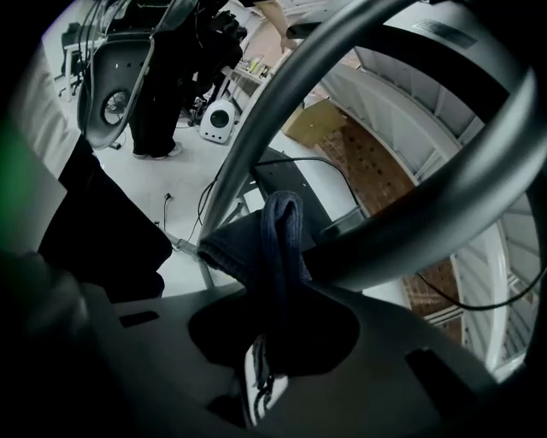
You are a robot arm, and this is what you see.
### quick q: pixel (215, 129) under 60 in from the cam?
Yes

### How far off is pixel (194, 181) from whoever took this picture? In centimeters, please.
85.6 cm.

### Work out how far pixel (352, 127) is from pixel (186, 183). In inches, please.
Roughly 52.0 in in a straight line.

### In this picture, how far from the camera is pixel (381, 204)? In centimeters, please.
Around 72.4 cm.

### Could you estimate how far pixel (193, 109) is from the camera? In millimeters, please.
Roughly 1213 mm.

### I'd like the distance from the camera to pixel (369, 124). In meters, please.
It's 0.671 m away.

